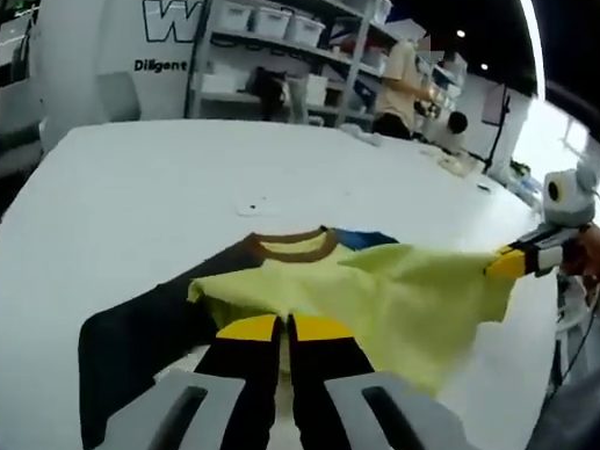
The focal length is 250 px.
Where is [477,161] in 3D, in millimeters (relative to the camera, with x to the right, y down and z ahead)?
(1376, -447, 1483)

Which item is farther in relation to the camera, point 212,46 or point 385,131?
point 212,46

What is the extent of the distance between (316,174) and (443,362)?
490 mm

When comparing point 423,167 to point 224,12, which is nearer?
point 423,167

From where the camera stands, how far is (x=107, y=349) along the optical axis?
5.59 inches

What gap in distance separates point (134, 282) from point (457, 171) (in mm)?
1401

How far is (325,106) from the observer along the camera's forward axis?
7.233 feet

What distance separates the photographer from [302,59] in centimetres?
238.7

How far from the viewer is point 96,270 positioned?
0.214 meters

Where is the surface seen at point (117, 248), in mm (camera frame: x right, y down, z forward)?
(-232, 36, 251)

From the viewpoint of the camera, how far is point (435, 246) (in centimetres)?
44.2

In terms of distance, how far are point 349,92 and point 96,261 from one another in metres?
2.562

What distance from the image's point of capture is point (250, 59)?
2094mm

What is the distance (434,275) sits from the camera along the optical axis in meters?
0.210

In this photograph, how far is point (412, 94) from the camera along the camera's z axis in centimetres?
131.5

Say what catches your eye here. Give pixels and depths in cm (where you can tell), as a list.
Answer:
- dark template [130,345]: 15.7 cm
- white table [141,194]: 35.4 cm
- yellow shirt [374,292]

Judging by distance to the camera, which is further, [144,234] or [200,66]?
[200,66]

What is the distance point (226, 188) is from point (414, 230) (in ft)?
1.272
